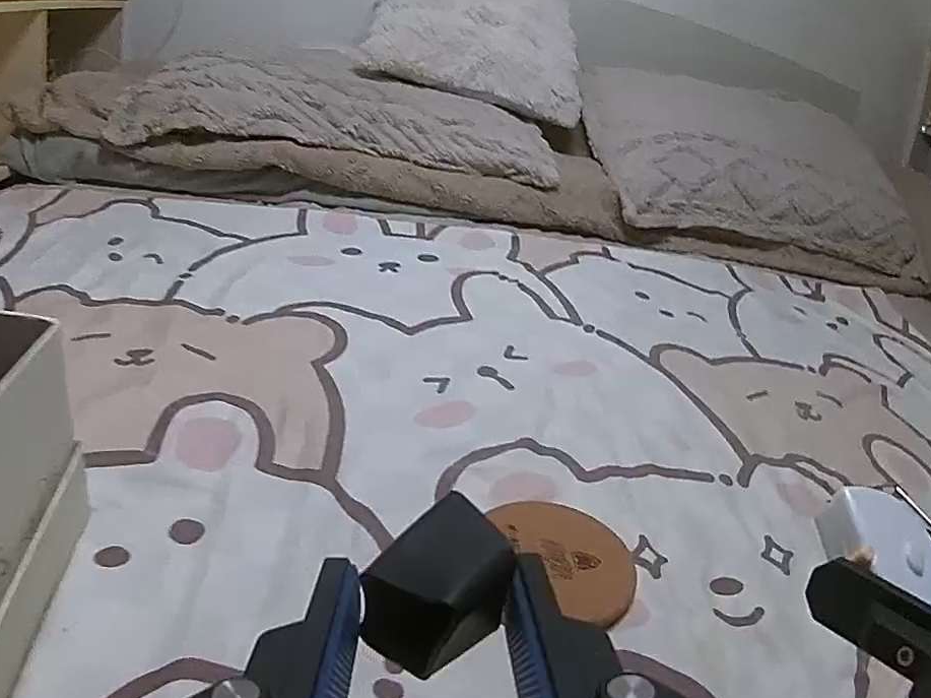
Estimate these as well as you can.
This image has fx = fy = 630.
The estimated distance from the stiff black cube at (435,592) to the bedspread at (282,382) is thirty-eight centimetres.
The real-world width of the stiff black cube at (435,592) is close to three centimetres.
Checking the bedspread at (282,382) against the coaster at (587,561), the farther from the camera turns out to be the bedspread.
